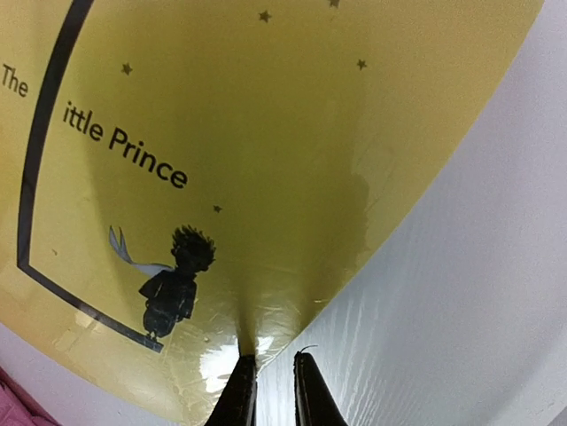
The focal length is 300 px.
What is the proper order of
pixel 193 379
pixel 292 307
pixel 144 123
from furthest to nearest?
1. pixel 193 379
2. pixel 292 307
3. pixel 144 123

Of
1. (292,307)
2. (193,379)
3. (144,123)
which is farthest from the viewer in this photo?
(193,379)

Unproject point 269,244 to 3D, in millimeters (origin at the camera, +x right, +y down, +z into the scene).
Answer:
(-2, 8, 74)

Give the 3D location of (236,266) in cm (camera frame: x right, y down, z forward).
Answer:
(-1.0, 1.4, 7.7)

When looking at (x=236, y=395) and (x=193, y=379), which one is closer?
(x=236, y=395)

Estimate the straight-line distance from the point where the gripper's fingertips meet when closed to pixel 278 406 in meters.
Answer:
0.049

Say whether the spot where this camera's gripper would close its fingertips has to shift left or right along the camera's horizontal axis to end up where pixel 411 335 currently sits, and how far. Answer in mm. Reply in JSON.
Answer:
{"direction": "right", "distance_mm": 53}

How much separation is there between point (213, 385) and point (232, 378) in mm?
45

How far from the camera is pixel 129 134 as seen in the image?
0.062m

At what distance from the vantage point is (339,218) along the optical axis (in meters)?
0.072

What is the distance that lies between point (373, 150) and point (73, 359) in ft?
0.483

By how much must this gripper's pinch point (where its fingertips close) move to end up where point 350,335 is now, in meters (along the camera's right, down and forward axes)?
(0.028, -0.007, 0.012)

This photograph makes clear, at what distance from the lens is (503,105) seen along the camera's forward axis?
0.065 meters

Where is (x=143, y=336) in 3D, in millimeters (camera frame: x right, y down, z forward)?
(-47, 43, 95)

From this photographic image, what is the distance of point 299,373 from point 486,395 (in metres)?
0.144

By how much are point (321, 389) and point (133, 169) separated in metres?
0.073

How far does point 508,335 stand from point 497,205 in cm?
7.6

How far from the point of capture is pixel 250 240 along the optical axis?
0.074m

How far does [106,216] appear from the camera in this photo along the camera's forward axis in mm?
71

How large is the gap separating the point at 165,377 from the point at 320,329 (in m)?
0.069

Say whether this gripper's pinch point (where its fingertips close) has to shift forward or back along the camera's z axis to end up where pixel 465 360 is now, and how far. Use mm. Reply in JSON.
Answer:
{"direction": "forward", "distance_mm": 21}

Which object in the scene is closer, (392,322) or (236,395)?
(236,395)

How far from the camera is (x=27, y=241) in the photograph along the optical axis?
0.249 feet

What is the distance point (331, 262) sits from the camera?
7.8cm

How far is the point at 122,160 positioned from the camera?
0.065 meters

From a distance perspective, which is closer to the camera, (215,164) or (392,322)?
(215,164)

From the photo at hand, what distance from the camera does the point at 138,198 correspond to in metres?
0.069
